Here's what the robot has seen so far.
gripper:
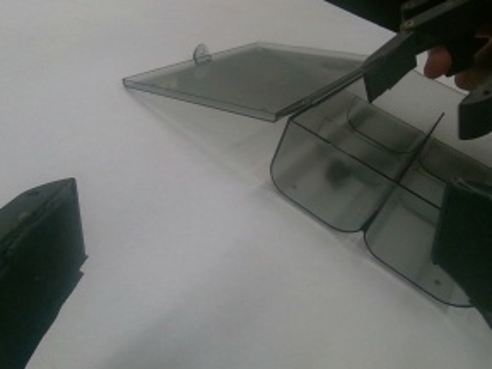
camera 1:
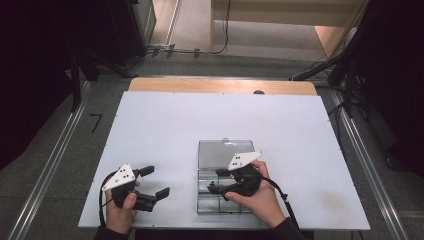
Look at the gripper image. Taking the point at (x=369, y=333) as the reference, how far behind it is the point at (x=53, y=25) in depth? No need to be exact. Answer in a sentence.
My estimate is 138 millimetres.
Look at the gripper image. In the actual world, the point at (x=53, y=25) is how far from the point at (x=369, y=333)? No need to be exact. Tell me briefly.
Roughly 324 millimetres.
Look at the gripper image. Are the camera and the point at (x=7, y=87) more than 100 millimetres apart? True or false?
True
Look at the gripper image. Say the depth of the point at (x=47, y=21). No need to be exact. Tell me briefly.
Around 302 millimetres.
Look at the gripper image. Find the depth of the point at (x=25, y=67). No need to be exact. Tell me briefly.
Estimated at 241 millimetres.
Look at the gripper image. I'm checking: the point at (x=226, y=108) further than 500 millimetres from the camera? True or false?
False
